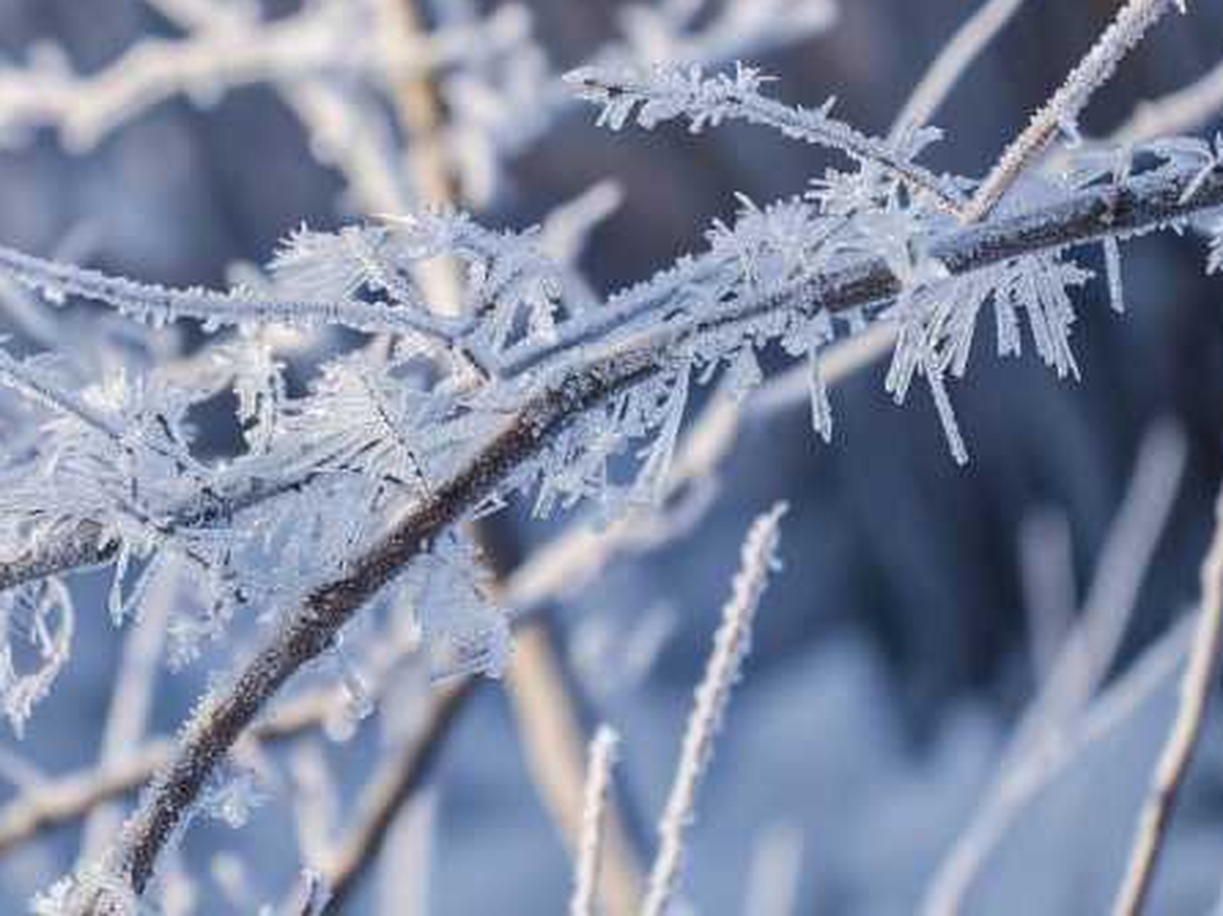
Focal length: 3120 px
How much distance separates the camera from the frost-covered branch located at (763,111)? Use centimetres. 47.2 cm.
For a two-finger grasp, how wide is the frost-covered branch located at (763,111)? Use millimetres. 7 mm.
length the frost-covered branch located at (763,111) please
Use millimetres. 61 mm.
